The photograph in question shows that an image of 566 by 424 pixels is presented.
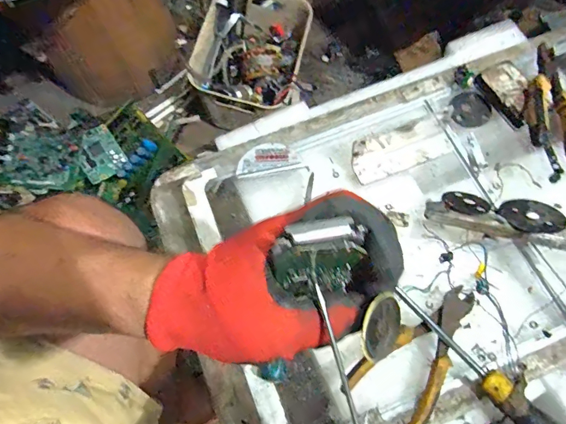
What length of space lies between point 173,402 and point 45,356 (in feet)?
1.045

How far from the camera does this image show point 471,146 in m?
0.513

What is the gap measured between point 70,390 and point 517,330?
1.386 feet

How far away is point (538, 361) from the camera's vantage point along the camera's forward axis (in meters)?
0.395

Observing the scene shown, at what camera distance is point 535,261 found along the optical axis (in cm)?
44.6

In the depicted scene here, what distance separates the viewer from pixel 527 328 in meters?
0.410

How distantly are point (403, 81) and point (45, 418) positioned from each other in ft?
1.824

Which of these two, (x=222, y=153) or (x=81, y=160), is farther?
(x=81, y=160)

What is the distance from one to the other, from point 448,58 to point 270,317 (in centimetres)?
54.4

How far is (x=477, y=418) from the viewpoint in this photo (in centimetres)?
39.0

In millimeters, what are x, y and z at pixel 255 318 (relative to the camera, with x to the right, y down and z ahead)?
(-14, 55, 209)

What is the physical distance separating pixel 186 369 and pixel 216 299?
0.449 metres

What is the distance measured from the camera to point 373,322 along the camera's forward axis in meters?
0.221

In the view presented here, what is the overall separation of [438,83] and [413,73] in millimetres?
43

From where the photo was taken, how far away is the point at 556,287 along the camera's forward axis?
426 millimetres

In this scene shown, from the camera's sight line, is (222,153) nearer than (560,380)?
No

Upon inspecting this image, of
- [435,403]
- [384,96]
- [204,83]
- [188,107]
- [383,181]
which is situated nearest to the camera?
[435,403]

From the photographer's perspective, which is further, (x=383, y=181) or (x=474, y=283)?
(x=383, y=181)

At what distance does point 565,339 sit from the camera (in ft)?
1.326

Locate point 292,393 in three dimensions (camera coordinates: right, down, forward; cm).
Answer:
(1.0, 19.0, 41.4)

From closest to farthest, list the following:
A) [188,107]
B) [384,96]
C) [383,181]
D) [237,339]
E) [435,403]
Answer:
1. [237,339]
2. [435,403]
3. [383,181]
4. [384,96]
5. [188,107]

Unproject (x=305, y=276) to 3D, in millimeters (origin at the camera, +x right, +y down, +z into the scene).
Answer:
(13, 35, 217)

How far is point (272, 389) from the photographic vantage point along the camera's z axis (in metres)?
0.418
